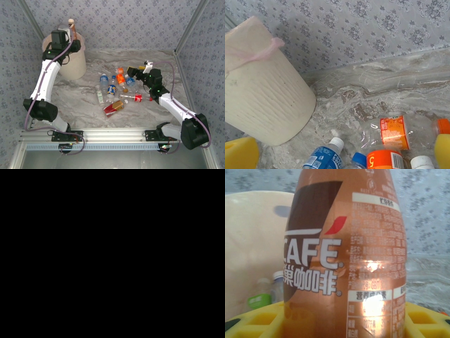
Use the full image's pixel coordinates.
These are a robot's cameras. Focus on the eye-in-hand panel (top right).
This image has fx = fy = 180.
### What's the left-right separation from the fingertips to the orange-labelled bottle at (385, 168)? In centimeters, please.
5.9 cm right

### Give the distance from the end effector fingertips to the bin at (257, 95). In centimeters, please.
38.1 cm

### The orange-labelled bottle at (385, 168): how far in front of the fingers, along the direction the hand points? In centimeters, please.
10.8 cm

